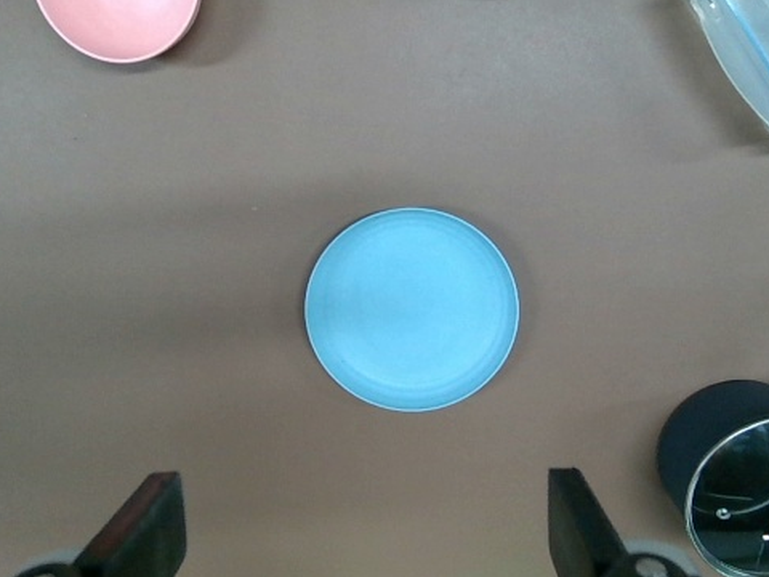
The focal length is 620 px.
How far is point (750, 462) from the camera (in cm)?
58.3
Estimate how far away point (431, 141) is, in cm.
57.9
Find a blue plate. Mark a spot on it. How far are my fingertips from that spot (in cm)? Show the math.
Where the fingertips would meet: pixel (368, 478), depth ≈ 16.4 cm
Blue plate: pixel (410, 294), depth ≈ 60.8 cm
Forward = object depth - fingertip depth = 60.8 - 16.4 = 44.4 cm
Right of the fingertips ≈ 1.2 cm
Down from the fingertips ≈ -1.9 cm
Distance = sqrt(forward^2 + right^2 + down^2) = sqrt(44.4^2 + 1.2^2 + (-1.9)^2) = 44.5 cm
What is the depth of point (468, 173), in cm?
58.4
